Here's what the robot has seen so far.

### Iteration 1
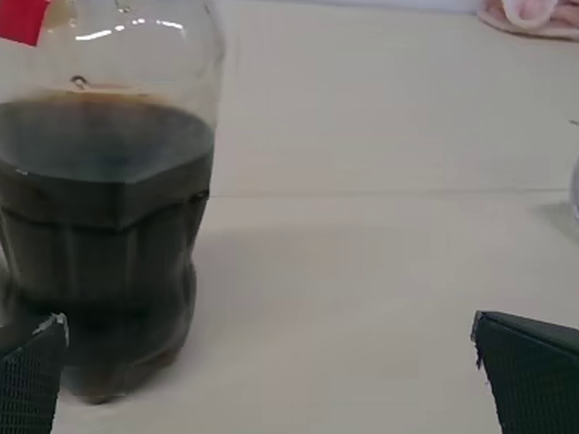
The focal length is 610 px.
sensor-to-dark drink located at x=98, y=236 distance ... 144mm

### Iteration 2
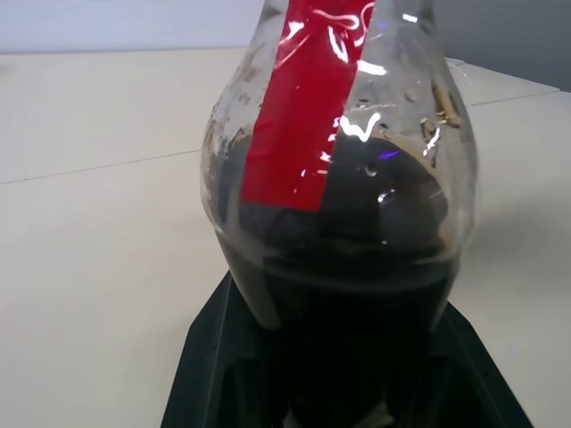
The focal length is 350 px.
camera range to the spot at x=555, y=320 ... 172mm
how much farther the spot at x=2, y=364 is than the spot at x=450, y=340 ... 64mm
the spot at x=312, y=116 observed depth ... 75mm

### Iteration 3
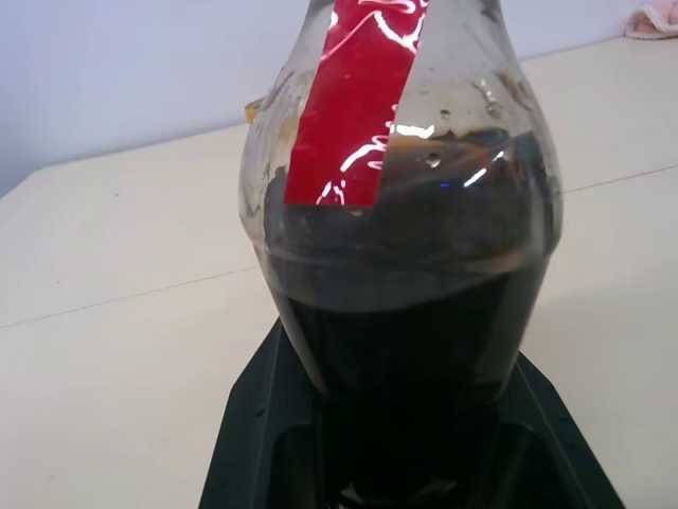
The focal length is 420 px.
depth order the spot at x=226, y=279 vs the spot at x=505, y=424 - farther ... the spot at x=226, y=279
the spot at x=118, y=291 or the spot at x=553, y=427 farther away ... the spot at x=118, y=291
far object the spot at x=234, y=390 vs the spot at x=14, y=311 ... the spot at x=14, y=311
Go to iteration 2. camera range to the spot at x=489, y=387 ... 60mm
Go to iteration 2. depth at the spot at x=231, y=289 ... 72mm
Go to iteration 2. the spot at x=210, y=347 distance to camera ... 61mm
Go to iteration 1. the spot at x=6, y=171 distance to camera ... 136mm
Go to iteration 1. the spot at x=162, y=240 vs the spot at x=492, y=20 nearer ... the spot at x=162, y=240
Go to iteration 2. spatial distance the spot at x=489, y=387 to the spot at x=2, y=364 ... 162mm
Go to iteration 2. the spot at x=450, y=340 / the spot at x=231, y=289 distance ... 44mm
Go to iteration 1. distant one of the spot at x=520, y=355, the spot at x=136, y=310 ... the spot at x=136, y=310
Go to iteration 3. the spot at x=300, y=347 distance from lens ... 66mm
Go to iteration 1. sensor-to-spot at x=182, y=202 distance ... 158mm
